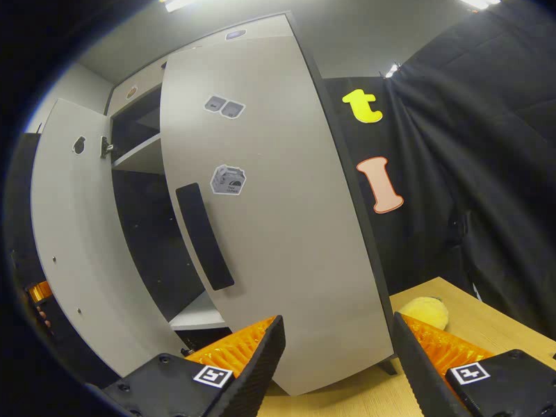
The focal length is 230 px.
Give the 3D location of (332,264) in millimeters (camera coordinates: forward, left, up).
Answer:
(312, -79, -95)

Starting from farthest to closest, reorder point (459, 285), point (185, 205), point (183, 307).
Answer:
1. point (459, 285)
2. point (183, 307)
3. point (185, 205)

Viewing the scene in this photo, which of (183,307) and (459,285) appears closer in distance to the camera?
(183,307)

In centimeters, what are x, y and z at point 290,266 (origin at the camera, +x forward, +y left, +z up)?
(31.2, -1.6, -9.5)

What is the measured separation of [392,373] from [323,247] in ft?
1.40

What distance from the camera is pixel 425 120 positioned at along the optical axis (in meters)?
0.84

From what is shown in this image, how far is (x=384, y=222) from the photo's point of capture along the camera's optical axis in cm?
92.5

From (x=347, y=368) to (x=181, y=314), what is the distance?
0.42 meters

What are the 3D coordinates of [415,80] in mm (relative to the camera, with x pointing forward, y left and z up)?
(798, -628, 777)

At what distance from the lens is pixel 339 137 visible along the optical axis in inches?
12.03

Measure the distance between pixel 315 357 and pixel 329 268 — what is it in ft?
0.68

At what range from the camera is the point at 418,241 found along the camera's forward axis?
2.982ft

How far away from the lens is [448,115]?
67.2 cm

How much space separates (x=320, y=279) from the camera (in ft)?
1.03

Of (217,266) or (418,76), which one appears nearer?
(217,266)

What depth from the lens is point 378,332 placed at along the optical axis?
12.45 inches

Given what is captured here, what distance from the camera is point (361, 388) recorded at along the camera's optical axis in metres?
0.33

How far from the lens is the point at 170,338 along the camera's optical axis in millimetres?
394

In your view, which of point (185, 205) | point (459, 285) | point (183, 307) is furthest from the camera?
point (459, 285)

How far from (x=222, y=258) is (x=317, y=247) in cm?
13.6

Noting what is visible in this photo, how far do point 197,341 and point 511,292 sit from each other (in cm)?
114.6

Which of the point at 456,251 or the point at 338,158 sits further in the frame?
the point at 456,251

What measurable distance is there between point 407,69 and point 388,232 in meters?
1.01
